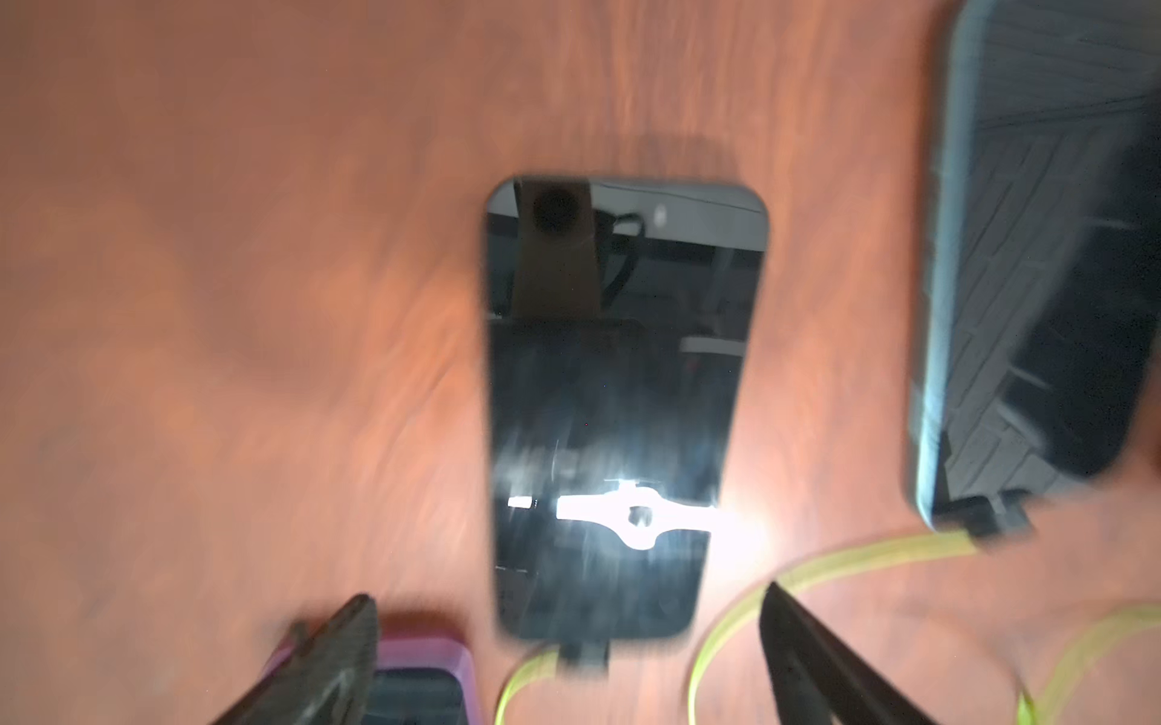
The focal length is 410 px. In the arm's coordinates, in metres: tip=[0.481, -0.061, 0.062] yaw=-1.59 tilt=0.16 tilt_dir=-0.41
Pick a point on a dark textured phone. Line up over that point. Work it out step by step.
Dark textured phone: at (623, 265)
Where the gripper would land: (564, 485)
Error right in the image ≈ 0.018 m
Error up in the image ≈ 0.068 m
Image right, in the arm's axes = (cos(yaw), sin(yaw)) = (cos(-1.59), sin(-1.59)) = (-0.019, -1.000)
Image up, in the arm's axes = (-sin(yaw), cos(yaw)) = (1.000, -0.019)
Move = error right · image right + error up · image up = 0.018 · (-0.019, -1.000) + 0.068 · (1.000, -0.019) = (0.068, -0.019) m
Target = tip + move = (0.481, -0.061) + (0.068, -0.019) = (0.549, -0.080) m
Distance to move = √(0.068² + (-0.019)²) = 0.071 m
Lined up already (within 0.02 m)? 0.071 ≥ 0.02, so no
